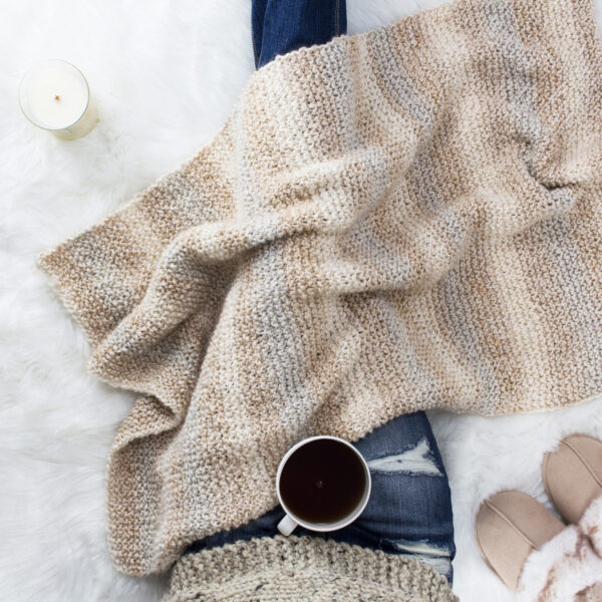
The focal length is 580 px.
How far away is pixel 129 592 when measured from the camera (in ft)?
2.56

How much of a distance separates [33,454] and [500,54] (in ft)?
2.87

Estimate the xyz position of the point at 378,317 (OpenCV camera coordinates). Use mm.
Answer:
(107, 23, 795)

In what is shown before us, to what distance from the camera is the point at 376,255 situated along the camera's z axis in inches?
31.5

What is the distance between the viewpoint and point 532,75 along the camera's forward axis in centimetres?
88

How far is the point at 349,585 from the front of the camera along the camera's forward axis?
698 millimetres

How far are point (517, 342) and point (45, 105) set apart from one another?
2.47ft

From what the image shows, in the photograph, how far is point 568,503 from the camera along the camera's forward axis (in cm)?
89

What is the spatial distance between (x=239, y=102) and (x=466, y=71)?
0.34 metres

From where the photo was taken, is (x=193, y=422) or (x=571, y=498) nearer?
(x=193, y=422)

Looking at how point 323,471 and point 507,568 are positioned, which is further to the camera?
point 507,568

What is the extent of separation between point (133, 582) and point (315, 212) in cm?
56

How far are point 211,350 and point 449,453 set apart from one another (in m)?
0.40

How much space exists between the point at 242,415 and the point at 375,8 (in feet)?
2.12

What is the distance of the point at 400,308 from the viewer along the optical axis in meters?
0.85

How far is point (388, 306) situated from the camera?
2.70ft

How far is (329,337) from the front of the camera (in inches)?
30.4

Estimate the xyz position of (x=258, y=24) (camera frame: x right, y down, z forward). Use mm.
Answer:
(-64, -414, 865)

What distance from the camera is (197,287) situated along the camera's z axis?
778 millimetres

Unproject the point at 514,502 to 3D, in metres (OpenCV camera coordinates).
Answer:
(0.33, 0.31, 0.88)
